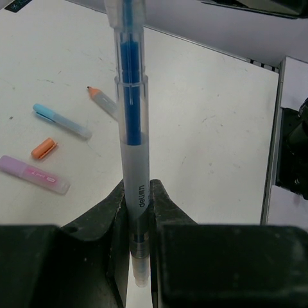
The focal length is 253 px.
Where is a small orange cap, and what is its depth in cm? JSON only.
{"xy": [44, 148], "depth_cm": 42.0}
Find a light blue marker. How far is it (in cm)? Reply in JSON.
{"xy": [62, 121], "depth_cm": 45.4}
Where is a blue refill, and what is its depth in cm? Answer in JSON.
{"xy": [129, 96], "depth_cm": 7.4}
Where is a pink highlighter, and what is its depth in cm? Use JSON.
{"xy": [33, 174], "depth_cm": 39.7}
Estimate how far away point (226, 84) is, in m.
0.584
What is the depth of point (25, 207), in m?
0.385
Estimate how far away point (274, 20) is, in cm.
59.2
